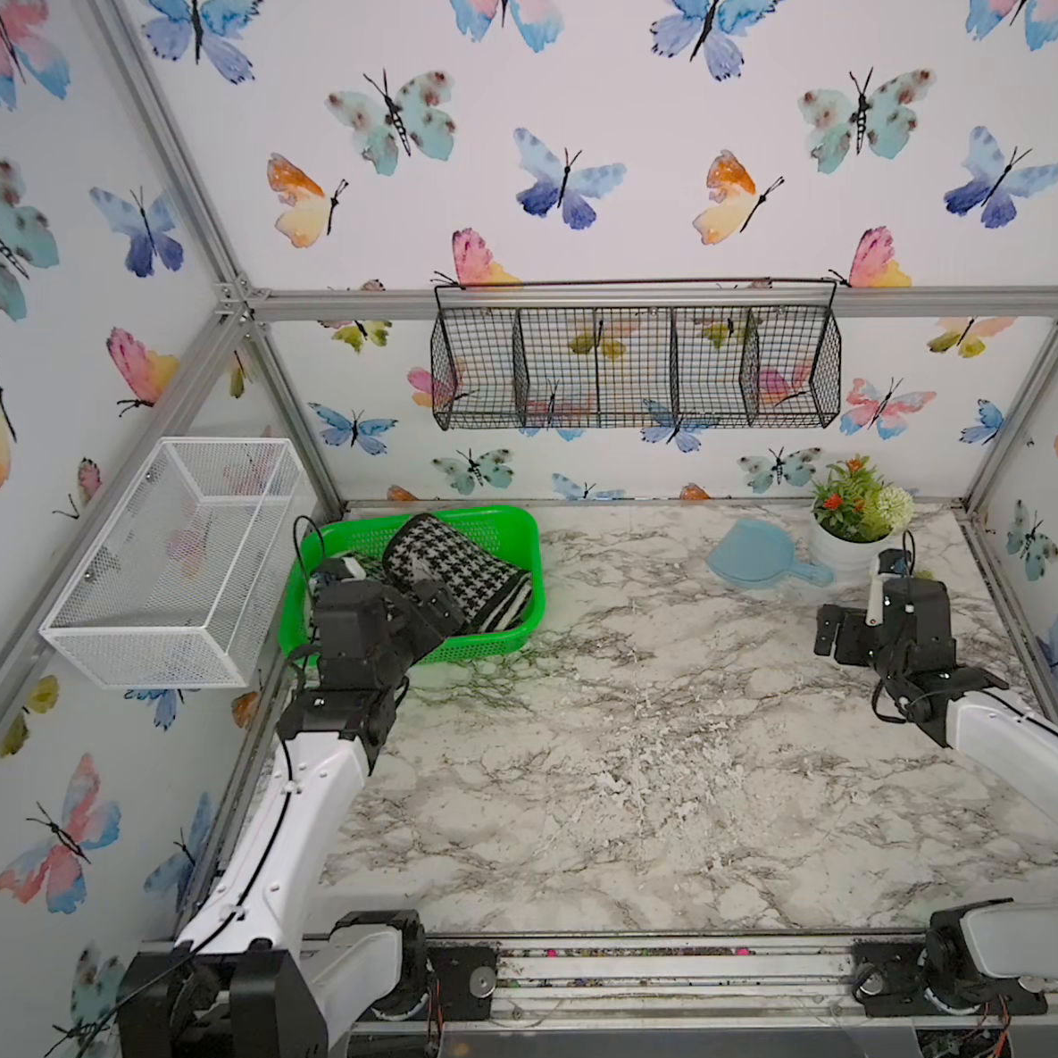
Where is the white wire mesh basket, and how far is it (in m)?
(187, 588), 0.619 m
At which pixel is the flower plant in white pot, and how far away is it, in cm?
(855, 515), 100.8 cm
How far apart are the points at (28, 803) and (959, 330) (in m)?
1.289
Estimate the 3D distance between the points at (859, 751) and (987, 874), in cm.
20.3
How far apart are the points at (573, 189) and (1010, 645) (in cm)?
92.7
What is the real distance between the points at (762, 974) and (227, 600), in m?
0.697
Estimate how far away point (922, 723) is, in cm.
65.4
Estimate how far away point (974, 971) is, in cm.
63.8
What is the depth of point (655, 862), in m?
0.840
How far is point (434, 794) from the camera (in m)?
0.896
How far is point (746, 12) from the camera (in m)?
0.725
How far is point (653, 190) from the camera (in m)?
0.865
